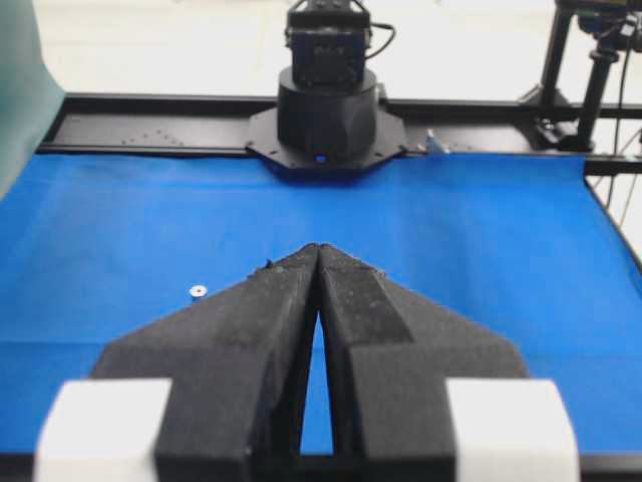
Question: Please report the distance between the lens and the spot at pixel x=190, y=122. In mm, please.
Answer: 864 mm.

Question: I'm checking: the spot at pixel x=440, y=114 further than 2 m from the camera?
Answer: No.

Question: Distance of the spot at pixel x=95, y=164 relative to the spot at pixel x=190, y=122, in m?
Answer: 0.152 m.

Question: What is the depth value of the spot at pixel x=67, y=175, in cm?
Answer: 74.5 cm.

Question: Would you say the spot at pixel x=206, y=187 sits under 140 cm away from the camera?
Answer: Yes.

